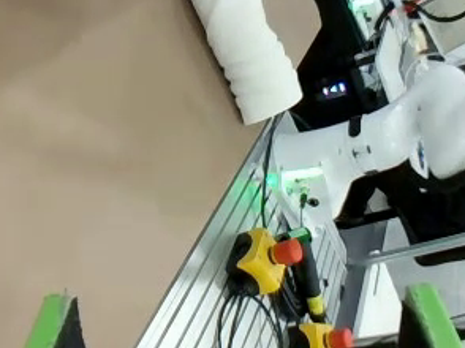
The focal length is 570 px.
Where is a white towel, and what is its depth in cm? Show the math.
Pixel: (242, 32)
Endpoints: (210, 46), (267, 23)
Size in the image = sqrt((267 - 210)^2 + (46 - 23)^2) = 61 px
Actual size: about 7.3 cm
Distance from the camera = focal length * actual size / size in the image = 570 * 7.3 / 61 = 68.2 cm
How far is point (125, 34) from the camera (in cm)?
54.7
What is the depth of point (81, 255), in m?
0.419
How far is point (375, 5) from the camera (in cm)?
205.1
